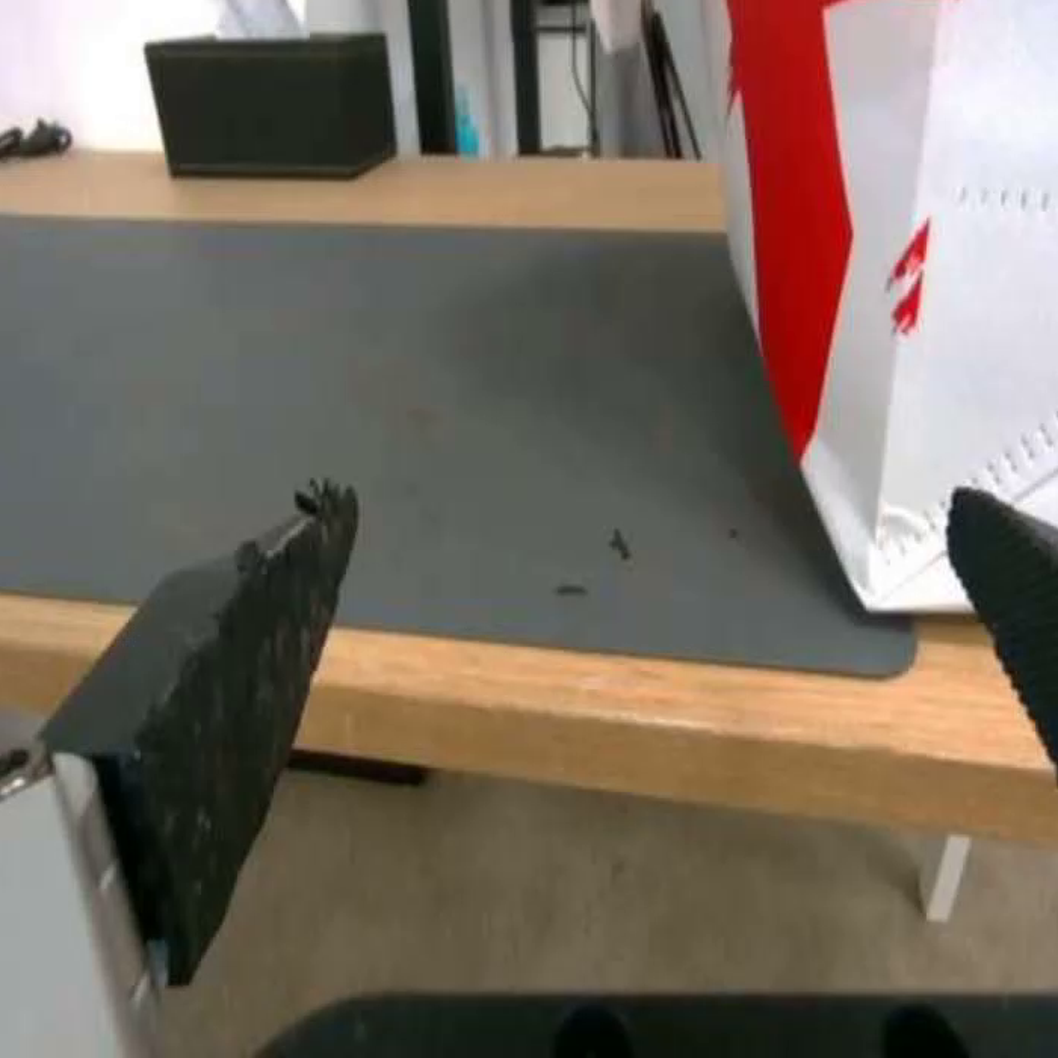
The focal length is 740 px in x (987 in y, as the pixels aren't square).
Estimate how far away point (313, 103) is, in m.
0.71
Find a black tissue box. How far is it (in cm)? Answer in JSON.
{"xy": [260, 108], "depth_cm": 72.3}
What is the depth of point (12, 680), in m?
0.24
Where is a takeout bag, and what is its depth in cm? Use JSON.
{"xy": [1025, 198], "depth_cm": 19.1}
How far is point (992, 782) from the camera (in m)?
0.20
